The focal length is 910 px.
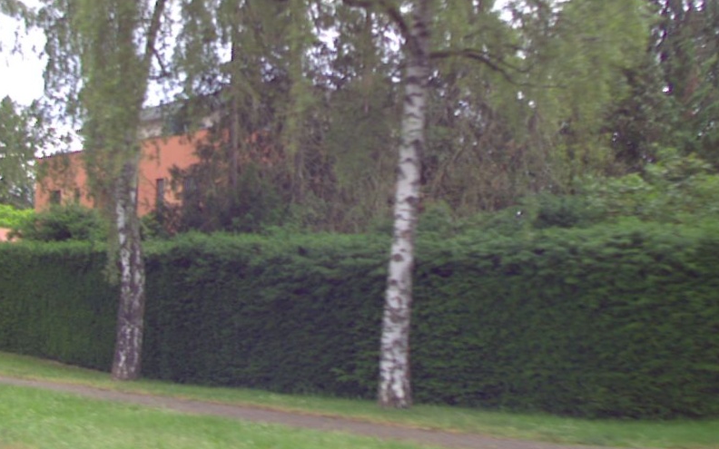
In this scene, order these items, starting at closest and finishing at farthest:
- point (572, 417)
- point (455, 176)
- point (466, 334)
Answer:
point (572, 417), point (466, 334), point (455, 176)

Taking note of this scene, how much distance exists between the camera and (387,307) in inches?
581

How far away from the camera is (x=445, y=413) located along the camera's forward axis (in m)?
12.3

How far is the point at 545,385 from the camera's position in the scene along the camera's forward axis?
1338 centimetres

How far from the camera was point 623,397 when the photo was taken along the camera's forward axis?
42.3ft

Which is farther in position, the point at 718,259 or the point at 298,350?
the point at 298,350

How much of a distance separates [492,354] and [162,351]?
749 centimetres

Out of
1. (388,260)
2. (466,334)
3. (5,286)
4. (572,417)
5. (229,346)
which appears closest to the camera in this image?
(572,417)

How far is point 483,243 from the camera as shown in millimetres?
14942

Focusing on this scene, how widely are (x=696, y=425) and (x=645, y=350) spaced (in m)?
1.31

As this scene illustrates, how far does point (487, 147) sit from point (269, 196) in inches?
208

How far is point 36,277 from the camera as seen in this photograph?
68.7ft

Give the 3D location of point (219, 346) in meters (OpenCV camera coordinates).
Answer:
(-2.68, 2.27, 17.05)

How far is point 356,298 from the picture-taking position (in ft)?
49.8

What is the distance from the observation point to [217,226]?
803 inches

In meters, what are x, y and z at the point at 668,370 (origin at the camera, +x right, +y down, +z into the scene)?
(4.11, 1.92, 12.61)

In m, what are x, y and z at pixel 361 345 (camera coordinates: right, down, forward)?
(0.01, 1.94, 15.03)

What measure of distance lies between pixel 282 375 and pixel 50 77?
649 centimetres

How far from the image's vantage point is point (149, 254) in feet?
58.4

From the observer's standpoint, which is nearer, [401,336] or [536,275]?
[536,275]

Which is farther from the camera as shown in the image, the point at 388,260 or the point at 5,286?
the point at 5,286

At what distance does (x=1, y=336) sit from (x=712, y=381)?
16.7 metres

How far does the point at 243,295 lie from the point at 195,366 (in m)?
2.01
